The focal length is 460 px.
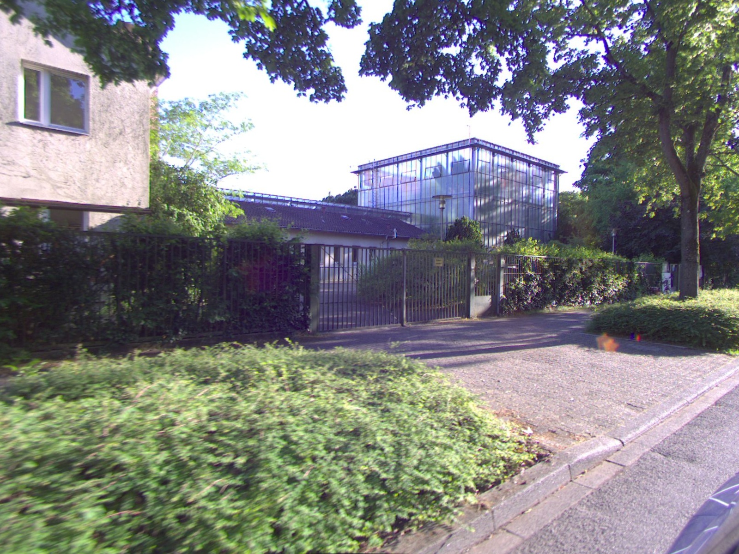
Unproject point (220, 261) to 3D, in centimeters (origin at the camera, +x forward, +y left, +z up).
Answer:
(754, 247, 26)

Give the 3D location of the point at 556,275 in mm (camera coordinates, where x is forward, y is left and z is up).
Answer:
(14871, -5983, 38)

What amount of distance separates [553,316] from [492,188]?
29.4 m

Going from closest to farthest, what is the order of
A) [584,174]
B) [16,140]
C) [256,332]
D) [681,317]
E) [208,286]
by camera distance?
[208,286]
[256,332]
[681,317]
[16,140]
[584,174]

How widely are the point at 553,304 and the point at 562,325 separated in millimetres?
4045

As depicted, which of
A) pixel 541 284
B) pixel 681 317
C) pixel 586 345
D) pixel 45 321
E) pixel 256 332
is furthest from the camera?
pixel 541 284

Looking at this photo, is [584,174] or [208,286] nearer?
[208,286]

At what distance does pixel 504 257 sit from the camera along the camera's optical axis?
45.0ft

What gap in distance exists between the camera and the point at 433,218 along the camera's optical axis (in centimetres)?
4233

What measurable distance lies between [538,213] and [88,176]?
42069 millimetres

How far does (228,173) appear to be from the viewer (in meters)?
15.1

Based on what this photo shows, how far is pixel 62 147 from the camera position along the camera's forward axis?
10.4m

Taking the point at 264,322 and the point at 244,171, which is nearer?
the point at 264,322

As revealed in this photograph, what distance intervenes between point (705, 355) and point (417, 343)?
4805 mm

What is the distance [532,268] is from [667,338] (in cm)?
519

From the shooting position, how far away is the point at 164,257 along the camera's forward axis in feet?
22.9

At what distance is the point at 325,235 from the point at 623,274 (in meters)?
17.9

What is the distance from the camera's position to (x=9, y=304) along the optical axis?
5499 mm

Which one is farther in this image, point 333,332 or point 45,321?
point 333,332

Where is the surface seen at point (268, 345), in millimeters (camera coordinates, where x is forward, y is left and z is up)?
(7496, 1660, -1074)

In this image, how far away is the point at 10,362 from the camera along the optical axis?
5.40 m

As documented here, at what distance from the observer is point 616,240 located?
3015 cm

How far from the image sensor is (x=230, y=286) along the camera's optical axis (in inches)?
325
